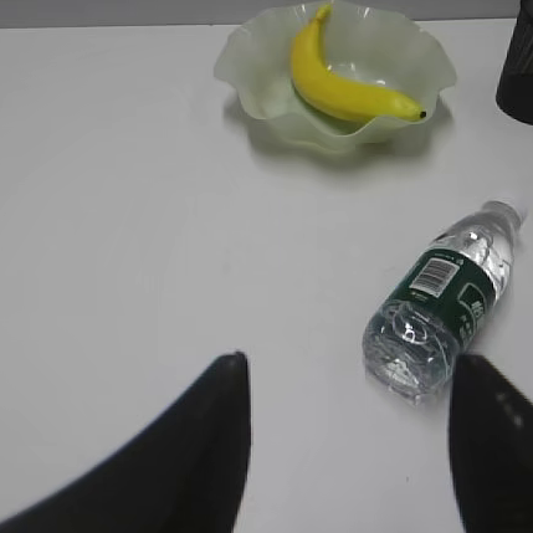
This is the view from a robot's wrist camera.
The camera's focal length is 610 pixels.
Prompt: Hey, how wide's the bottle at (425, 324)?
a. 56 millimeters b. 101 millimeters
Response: a

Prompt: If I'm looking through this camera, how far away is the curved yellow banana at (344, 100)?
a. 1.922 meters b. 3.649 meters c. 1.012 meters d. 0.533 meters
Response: d

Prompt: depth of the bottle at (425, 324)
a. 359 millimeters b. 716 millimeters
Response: a

